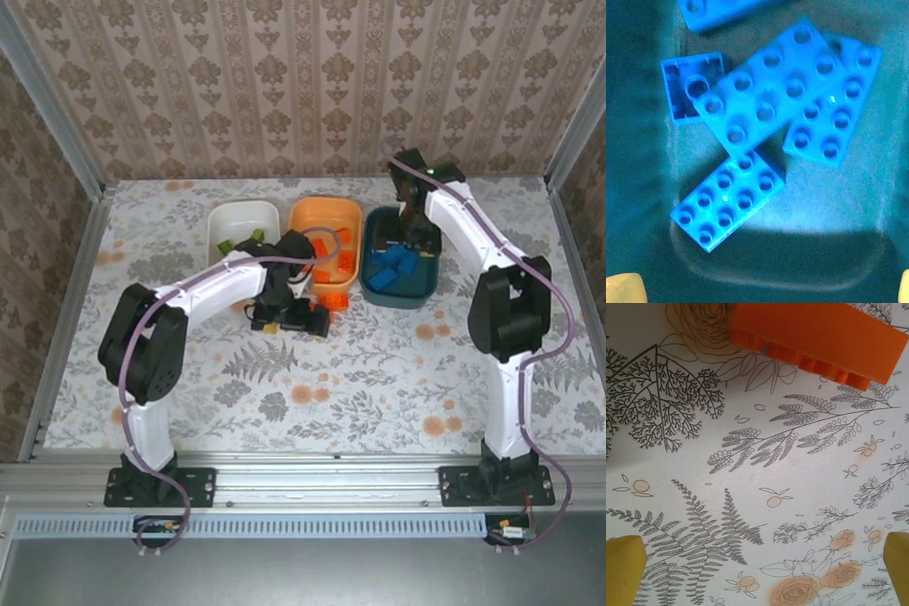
shift to point the jaws at the teal tub near (609,181)	left by 7.4 cm / up by 0.2 cm
range to the teal tub near (609,181)	14.7 cm
